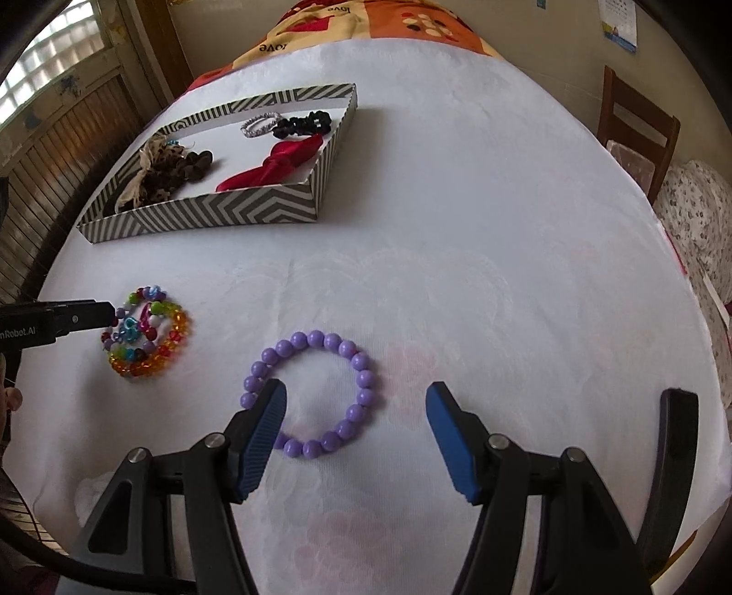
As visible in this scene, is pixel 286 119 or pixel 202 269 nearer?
pixel 202 269

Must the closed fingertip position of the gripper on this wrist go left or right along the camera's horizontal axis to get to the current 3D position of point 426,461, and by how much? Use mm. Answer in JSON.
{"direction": "right", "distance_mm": 34}

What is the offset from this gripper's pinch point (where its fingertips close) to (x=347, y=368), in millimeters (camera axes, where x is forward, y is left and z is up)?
(14, 4, 8)

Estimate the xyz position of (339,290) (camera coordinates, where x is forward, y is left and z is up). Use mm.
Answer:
(165, 8, 13)

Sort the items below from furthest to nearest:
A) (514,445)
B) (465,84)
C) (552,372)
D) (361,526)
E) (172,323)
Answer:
(465,84) → (172,323) → (552,372) → (361,526) → (514,445)

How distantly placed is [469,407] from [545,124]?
16.05 inches

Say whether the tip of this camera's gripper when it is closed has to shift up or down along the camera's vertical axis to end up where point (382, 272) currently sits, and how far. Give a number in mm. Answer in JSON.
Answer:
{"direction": "up", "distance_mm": 61}

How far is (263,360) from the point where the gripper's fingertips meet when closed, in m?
0.054

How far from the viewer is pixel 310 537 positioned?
10.4cm

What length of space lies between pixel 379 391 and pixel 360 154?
0.207 meters

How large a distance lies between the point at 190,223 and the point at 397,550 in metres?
0.268

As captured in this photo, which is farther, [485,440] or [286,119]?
[286,119]

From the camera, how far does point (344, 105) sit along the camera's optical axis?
0.936 ft

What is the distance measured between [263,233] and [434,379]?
0.152 metres

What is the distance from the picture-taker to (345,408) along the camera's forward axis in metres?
0.134

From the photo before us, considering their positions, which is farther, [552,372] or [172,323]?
[172,323]

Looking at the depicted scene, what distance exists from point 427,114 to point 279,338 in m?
0.305

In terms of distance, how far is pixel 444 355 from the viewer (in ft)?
0.464

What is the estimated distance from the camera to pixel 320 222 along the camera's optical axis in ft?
0.629

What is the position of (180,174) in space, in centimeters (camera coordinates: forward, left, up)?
(23.3, 18.6, 15.0)

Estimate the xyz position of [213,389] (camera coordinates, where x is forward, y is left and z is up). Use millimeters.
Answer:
(143, 81, -44)

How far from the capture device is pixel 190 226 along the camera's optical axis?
0.204m

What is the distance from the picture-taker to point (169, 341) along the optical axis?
0.157m

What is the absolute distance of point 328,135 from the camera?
25.4cm

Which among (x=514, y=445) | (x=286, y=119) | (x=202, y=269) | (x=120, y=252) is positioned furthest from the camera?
(x=286, y=119)

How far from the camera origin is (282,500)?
0.375 feet

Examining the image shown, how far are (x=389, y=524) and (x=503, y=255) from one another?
0.571ft
